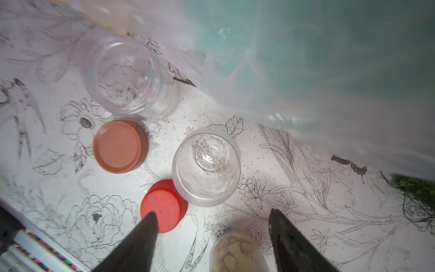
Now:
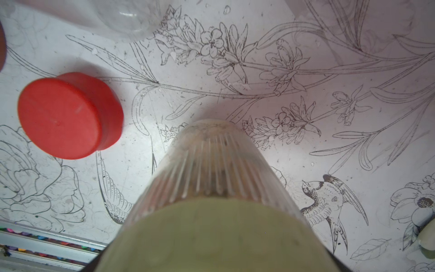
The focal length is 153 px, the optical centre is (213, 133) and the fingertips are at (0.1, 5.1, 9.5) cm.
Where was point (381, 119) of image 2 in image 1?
[344, 254]
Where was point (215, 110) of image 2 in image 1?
[240, 221]
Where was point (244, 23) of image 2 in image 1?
[265, 179]
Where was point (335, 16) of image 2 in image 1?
[312, 188]
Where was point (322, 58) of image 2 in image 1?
[305, 207]
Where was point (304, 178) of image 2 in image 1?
out of view
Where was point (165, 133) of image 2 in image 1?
[207, 226]
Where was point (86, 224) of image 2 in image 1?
out of view
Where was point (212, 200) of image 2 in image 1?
out of view
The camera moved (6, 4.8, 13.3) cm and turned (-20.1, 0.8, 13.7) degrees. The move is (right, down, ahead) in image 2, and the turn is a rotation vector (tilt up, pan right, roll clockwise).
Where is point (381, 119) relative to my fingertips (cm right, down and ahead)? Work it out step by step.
In image 1: (344, 254)
Lens distortion: small
With the camera's turn undone = (344, 254) rotated by (20.1, -0.8, -13.7) degrees = (337, 156)
Shift in x = 337 - 381 = -44 px
Pixels from centre = 337 - 213 = 124 px
Depth = (focal length · move right - pixels from centre · move ahead) / shift = (153 · 6 - 124 · 13.3) / (-44) = (918 - 1649.2) / (-44) = -731.2 / (-44) = 16.6 cm
Right of the camera = (x - centre x) · depth / focal length = (381 - 213) · 16.6 / 153 = 18.2 cm
Down from the camera = (y - centre y) · depth / focal length = (119 - 133) · 16.6 / 153 = -1.5 cm
From the fingertips = (right, down, depth) - fingertips = (18.2, -1.5, 16.6) - (0.1, 5.1, 9.5) = (18.1, -6.6, 7.1) cm
Between the fingers? no
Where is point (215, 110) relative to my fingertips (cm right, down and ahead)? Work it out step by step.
In image 1: (240, 221)
Lens distortion: small, but non-square pixels can throw off triangulation
Depth ≈ 15.5 cm
Right of the camera ≈ 0.2 cm
Down from the camera ≈ -2.1 cm
From the fingertips = (right, down, depth) - fingertips = (0.2, -2.1, 15.5) - (0.1, 5.1, 9.5) = (0.1, -7.2, 6.0) cm
Between the fingers? no
